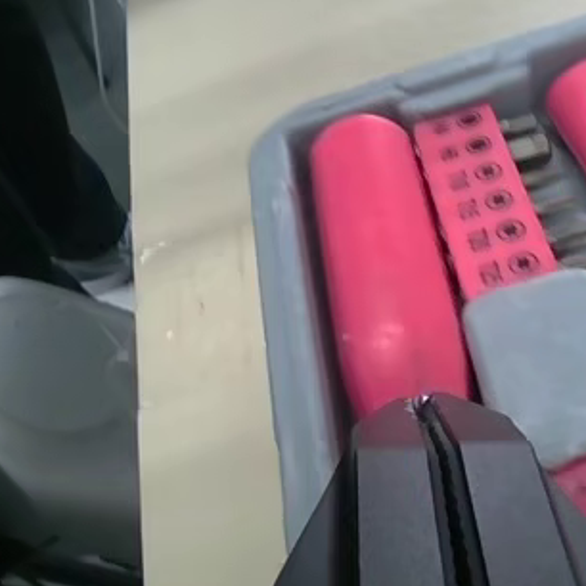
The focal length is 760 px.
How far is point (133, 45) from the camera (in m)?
0.231
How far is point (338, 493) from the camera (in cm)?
7.6
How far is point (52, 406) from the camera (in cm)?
24.3
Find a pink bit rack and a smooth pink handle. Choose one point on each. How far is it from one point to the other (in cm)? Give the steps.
Pink bit rack: at (487, 205), depth ≈ 13.4 cm
Smooth pink handle: at (382, 292), depth ≈ 12.5 cm
Gap across the image ≈ 2.5 cm
Depth gap = 13.4 − 12.5 = 0.9 cm
Distance = √(gap across the image² + depth gap²) = √(2.5² + 0.9²) = 2.7 cm
